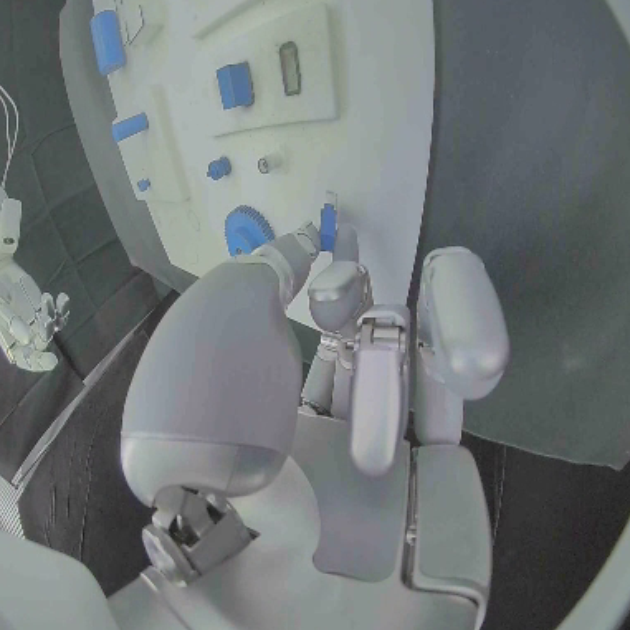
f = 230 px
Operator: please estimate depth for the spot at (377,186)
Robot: ~5 in.
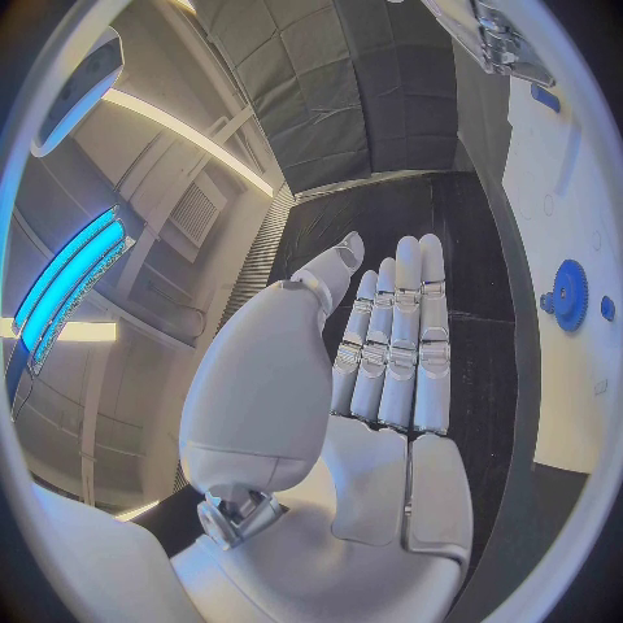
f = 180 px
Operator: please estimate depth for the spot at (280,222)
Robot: ~53 in.
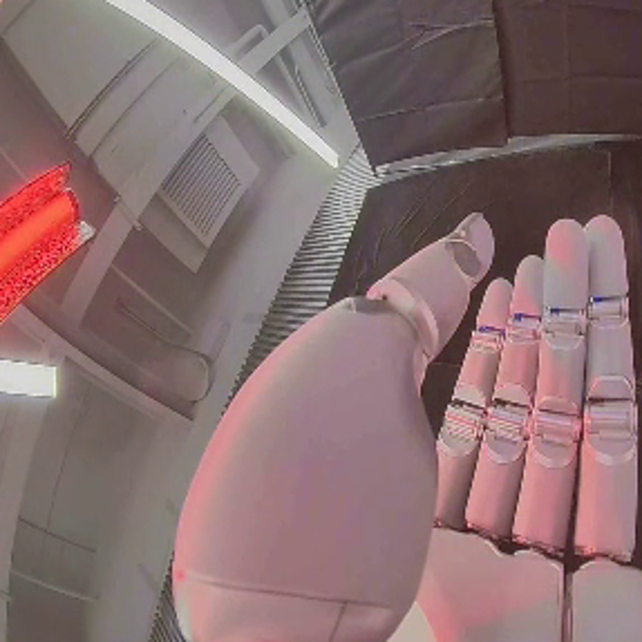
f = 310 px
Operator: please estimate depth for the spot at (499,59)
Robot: ~33 in.
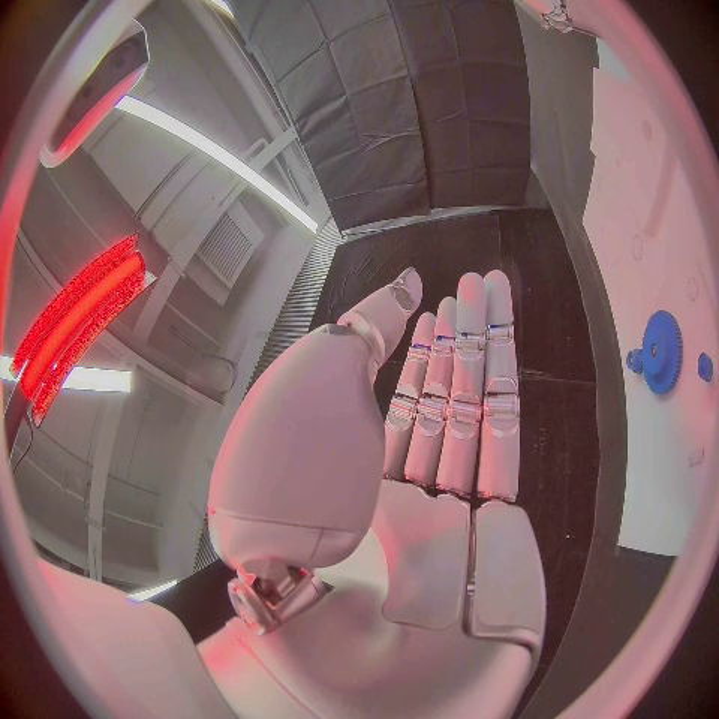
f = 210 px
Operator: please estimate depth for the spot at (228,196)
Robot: ~52 in.
